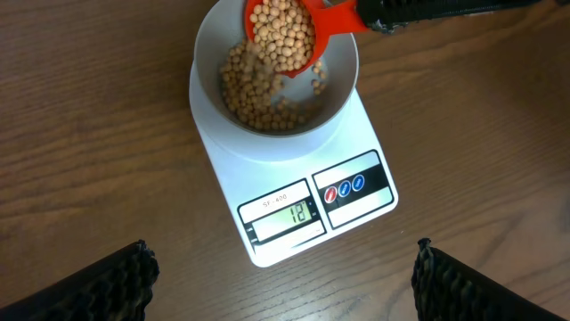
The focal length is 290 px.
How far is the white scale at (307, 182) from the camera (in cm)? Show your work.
True span ≈ 15.0 cm
Edge pixels: (214, 172), (364, 112)
Apparent span = √((364 - 214)² + (172 - 112)²) = 162 px
Distance from the camera = focal length × true span / apparent span = 290 × 15.0 / 162 = 26.9 cm
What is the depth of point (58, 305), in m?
0.060
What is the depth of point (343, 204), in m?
0.270
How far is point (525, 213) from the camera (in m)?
0.309
